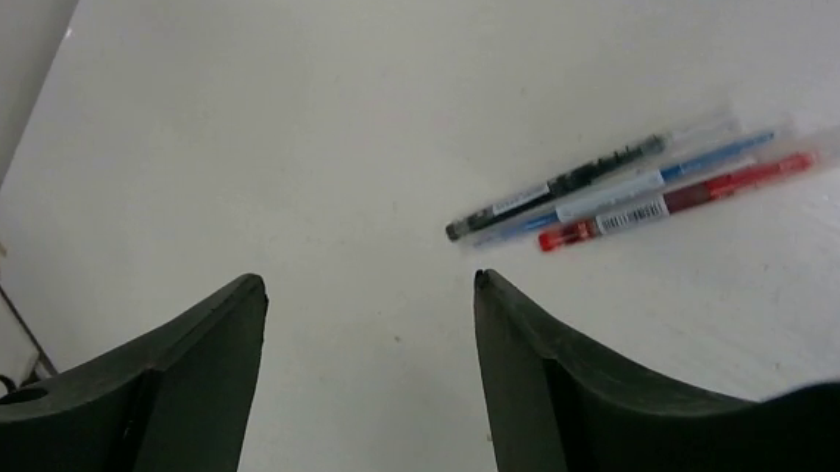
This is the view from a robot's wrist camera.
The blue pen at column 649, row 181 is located 16.1 cm from the end effector's fingertips.
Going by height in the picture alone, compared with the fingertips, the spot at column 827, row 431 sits lower.
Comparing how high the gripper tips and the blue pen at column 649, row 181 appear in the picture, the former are lower.
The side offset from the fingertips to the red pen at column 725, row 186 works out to 14.5 cm right.
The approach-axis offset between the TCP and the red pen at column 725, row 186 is 7.9 cm.
